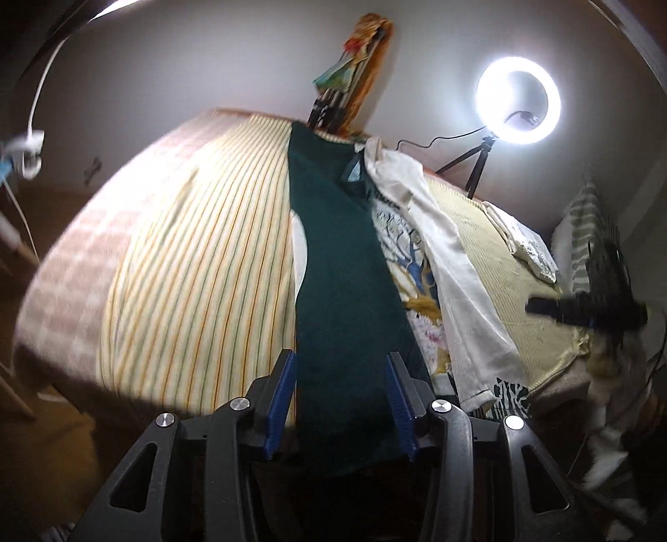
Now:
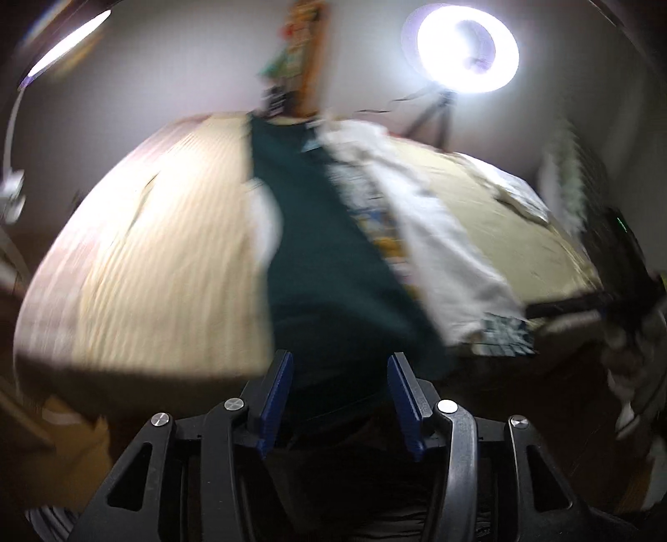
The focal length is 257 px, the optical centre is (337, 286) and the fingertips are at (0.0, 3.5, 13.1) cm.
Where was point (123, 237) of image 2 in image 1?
[158, 239]
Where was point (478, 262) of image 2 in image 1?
[496, 328]
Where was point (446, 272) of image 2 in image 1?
[470, 338]
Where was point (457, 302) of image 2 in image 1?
[476, 368]
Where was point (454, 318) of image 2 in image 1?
[473, 384]
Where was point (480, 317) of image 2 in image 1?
[493, 384]
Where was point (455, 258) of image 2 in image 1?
[478, 324]
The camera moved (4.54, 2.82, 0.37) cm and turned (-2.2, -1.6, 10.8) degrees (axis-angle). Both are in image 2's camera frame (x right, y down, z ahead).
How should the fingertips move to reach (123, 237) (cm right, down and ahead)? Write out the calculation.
Match in image 1: (158, 239)
Lens distortion: too large to triangulate
Depth by eye ≈ 16.6 cm
Right of the camera ≈ -19.1 cm
Down from the camera ≈ -4.4 cm
From the fingertips = (right, down, depth) − fingertips = (-19.1, -4.4, 16.6) − (0.0, 3.5, 13.1) = (-19.1, -7.9, 3.5) cm
Between the fingers? no
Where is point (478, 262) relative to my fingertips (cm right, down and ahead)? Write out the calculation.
Match in image 1: (496, 328)
Lens distortion: too large to triangulate
Depth by eye ≈ 24.0 cm
Right of the camera ≈ 14.8 cm
Down from the camera ≈ -2.5 cm
From the fingertips = (right, down, depth) − fingertips = (14.8, -2.5, 24.0) − (0.0, 3.5, 13.1) = (14.8, -6.0, 10.9) cm
Between the fingers? no
